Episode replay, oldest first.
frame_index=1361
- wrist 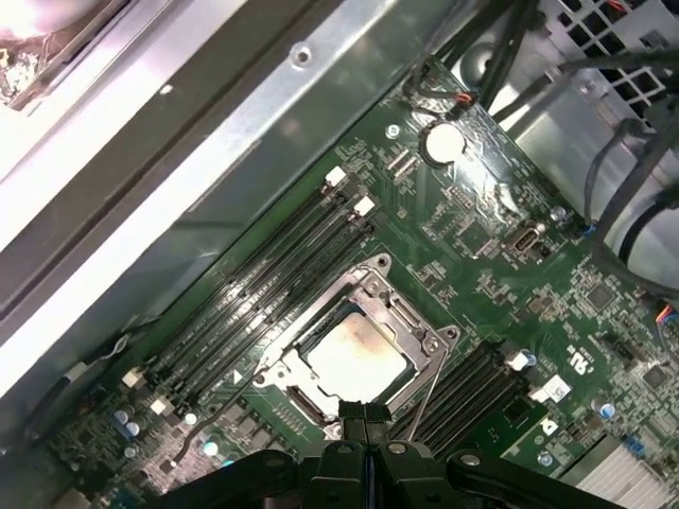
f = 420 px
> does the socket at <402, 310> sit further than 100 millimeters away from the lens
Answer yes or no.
yes
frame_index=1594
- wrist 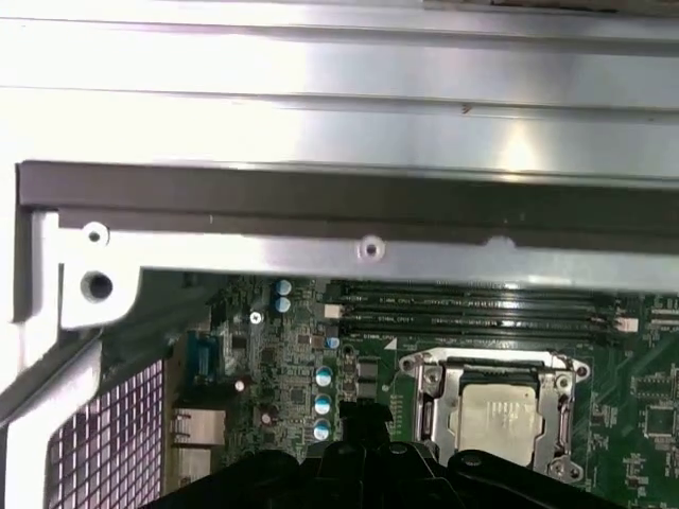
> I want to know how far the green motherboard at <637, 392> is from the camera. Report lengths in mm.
~229 millimeters
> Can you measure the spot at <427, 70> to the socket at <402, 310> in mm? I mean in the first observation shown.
~127 millimeters
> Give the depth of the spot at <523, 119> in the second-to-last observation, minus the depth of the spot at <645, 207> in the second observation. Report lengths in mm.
168 millimeters
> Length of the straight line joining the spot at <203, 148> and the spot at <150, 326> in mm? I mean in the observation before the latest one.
~176 millimeters
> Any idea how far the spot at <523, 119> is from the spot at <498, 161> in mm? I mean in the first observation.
~37 millimeters
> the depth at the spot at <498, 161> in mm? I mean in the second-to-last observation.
~230 millimeters
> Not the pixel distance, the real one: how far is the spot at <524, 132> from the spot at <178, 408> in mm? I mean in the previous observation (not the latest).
~249 millimeters
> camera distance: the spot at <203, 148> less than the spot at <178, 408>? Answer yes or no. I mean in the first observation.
yes
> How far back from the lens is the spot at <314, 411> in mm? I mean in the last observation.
~230 millimeters
